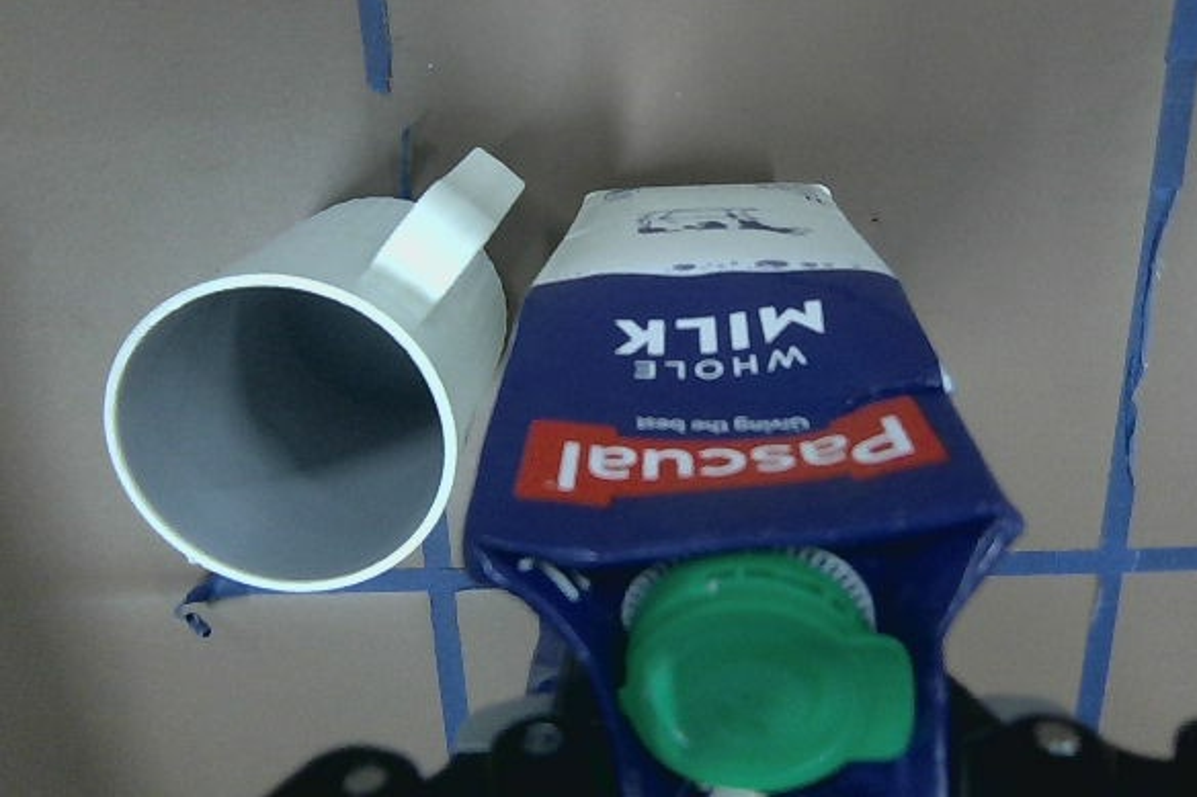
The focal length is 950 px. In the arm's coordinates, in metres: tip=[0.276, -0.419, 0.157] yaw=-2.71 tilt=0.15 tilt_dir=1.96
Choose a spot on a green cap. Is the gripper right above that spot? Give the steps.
Green cap: pixel (763, 685)
Where the gripper would land: (698, 352)
Offset right in the image ≈ 0.002 m
Offset up in the image ≈ 0.026 m, after correcting for the viewing angle (in raw pixels, the point is below the landing spot)
Image right, in the arm's axes = (cos(yaw), sin(yaw)) = (cos(-2.71), sin(-2.71)) = (-0.908, -0.418)
Image up, in the arm's axes = (-sin(yaw), cos(yaw)) = (0.418, -0.908)
Move = offset right * image right + offset up * image up = 0.002 * (-0.908, -0.418) + 0.026 * (0.418, -0.908) = (0.009, -0.024) m
Goal = tip + move = (0.276, -0.419) + (0.009, -0.024) = (0.285, -0.443) m
Distance to move = sqrt(0.009^2 + (-0.024)^2) = 0.026 m
Lined up (within 0.02 m)? 0.026 >= 0.02, so no
